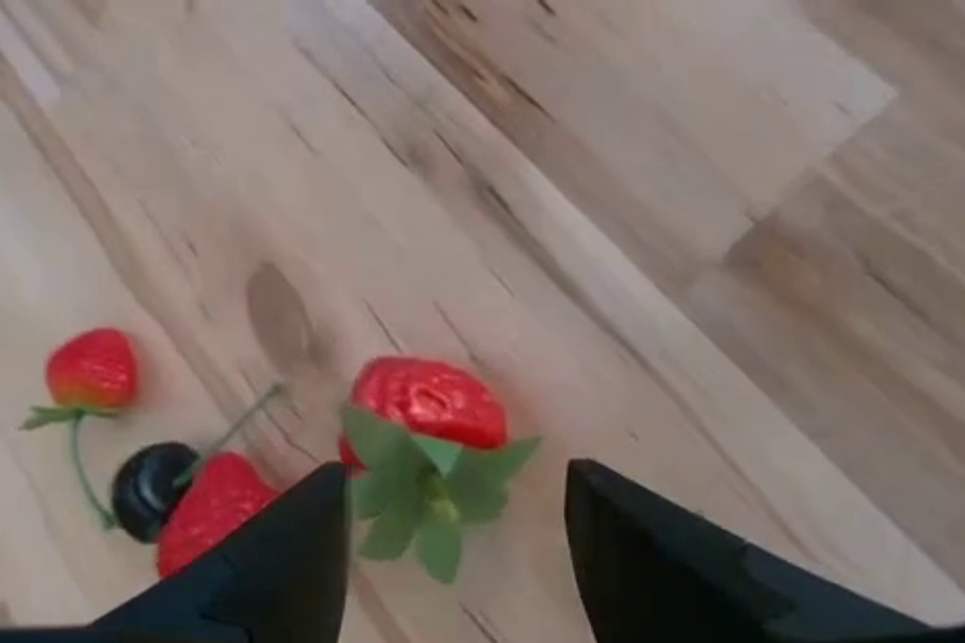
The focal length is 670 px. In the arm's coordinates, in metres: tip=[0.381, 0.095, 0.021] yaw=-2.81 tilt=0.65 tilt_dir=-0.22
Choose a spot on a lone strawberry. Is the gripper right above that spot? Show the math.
Lone strawberry: at (422, 404)
Spot straight below the gripper: (504, 475)
Offset right in the image ~ -0.008 m
Offset up in the image ~ 0.013 m
Image right, in the arm's axes = (cos(yaw), sin(yaw)) = (cos(-2.81), sin(-2.81)) = (-0.946, -0.326)
Image up, in the arm's axes = (-sin(yaw), cos(yaw)) = (0.326, -0.946)
Move = offset right * image right + offset up * image up = -0.008 * (-0.946, -0.326) + 0.013 * (0.326, -0.946) = (0.012, -0.010) m
New position = tip + move = (0.381, 0.095) + (0.012, -0.010) = (0.393, 0.085) m
Length of the move = sqrt(0.012**2 + (-0.010)**2) = 0.016 m
Lined up (within 0.02 m)? 0.016 < 0.02, so yes
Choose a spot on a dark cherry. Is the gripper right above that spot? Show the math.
Dark cherry: at (153, 486)
Spot straight below the gripper: (504, 475)
Offset right in the image ~ -0.086 m
Offset up in the image ~ -0.011 m
Image right, in the arm's axes = (cos(yaw), sin(yaw)) = (cos(-2.81), sin(-2.81)) = (-0.946, -0.326)
Image up, in the arm's axes = (-sin(yaw), cos(yaw)) = (0.326, -0.946)
Move = offset right * image right + offset up * image up = -0.086 * (-0.946, -0.326) + (-0.011) * (0.326, -0.946) = (0.078, 0.038) m
New position = tip + move = (0.381, 0.095) + (0.078, 0.038) = (0.459, 0.133) m
Length of the move = sqrt(0.078**2 + 0.038**2) = 0.087 m
Lined up (within 0.02 m)? 0.087 >= 0.02, so no
